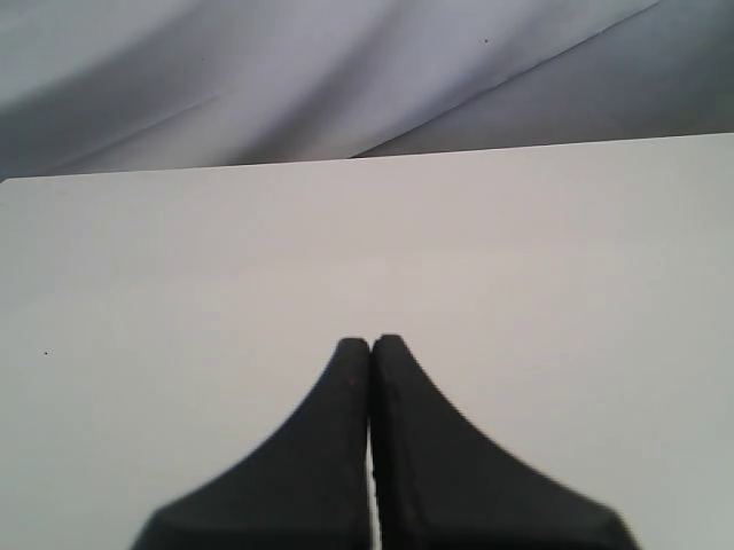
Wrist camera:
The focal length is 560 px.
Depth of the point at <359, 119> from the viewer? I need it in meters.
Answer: It's about 0.954m away.
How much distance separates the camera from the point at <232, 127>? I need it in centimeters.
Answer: Maybe 95.1cm.
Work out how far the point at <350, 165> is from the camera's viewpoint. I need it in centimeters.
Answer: 68.4cm or so.
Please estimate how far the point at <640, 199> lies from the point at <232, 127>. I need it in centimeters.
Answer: Best guess: 64.8cm.
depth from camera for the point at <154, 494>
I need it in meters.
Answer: Approximately 0.321m.
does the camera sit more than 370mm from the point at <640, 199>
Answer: Yep
